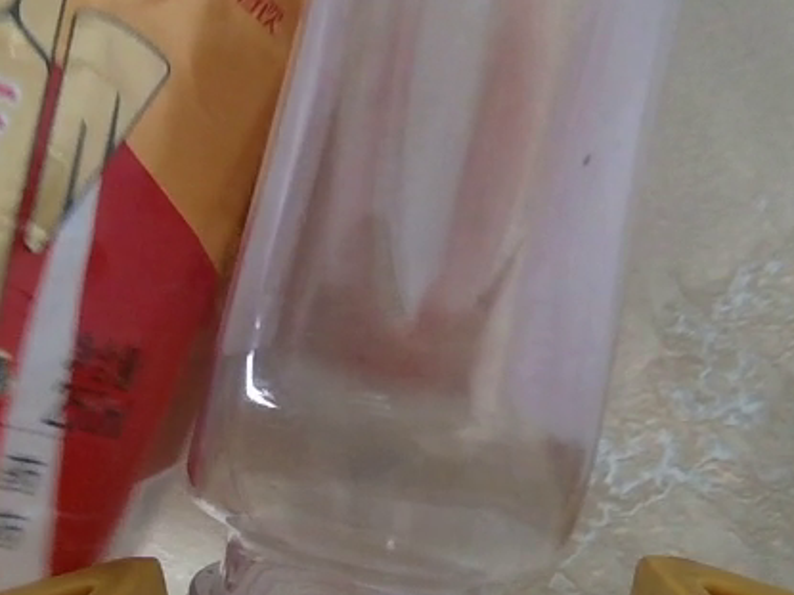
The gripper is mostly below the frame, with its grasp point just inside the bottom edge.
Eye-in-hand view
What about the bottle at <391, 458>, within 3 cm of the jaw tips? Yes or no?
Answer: yes
